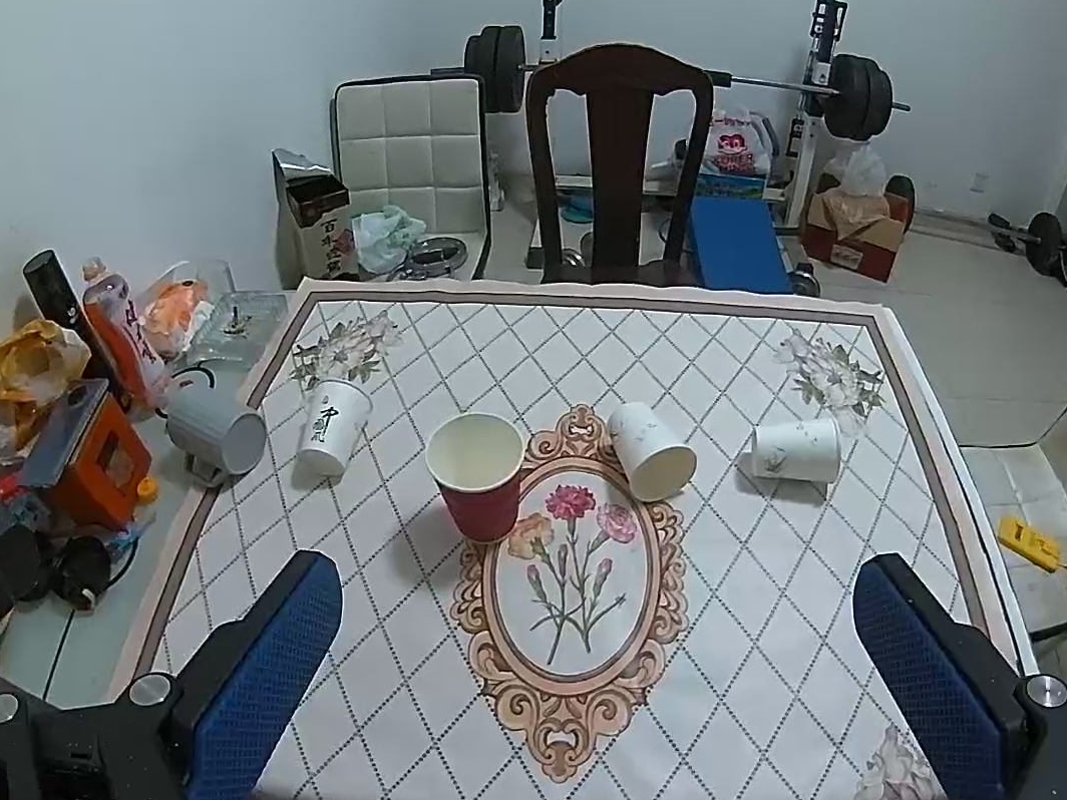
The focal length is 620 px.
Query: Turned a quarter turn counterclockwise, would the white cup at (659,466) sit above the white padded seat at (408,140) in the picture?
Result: yes
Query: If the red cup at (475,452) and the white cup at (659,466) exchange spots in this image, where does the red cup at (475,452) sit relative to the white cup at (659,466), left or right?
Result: right
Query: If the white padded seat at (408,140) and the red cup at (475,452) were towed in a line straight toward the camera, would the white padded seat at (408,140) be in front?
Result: no
